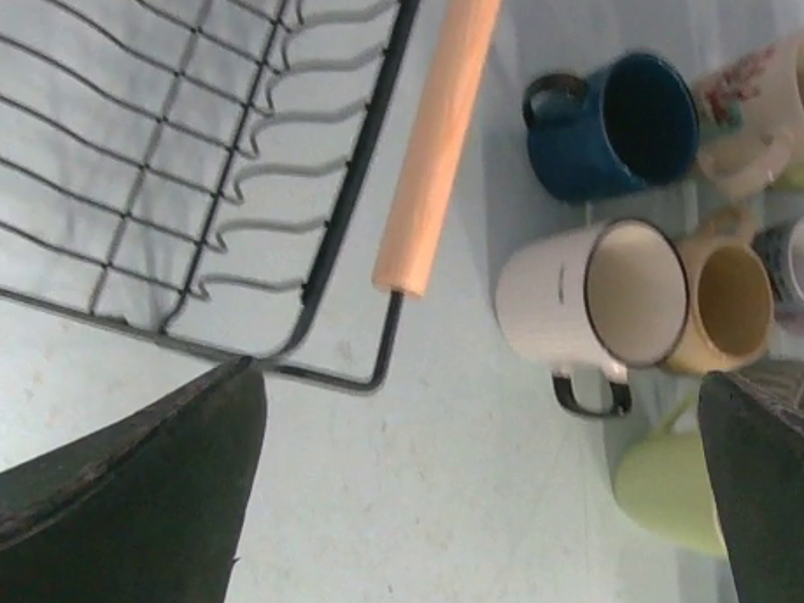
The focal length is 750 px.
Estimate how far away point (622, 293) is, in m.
0.47
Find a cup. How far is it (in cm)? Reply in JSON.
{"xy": [589, 156], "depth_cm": 48.3}
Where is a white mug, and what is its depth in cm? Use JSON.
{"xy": [780, 104], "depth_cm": 49.6}
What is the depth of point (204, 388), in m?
0.13
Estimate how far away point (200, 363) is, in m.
0.39
